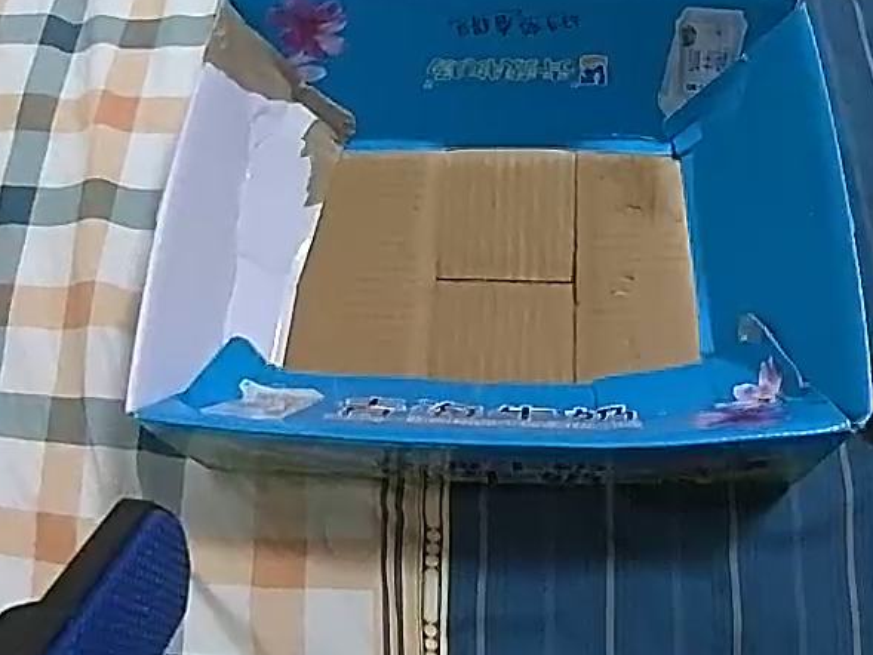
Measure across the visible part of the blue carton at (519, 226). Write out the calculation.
Actual size: about 33.5 cm
Edges: (157, 226), (851, 226)
Size in pixels = 851 - 157 = 694 px
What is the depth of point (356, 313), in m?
0.496
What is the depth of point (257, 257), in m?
0.485
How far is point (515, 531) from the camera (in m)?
0.447
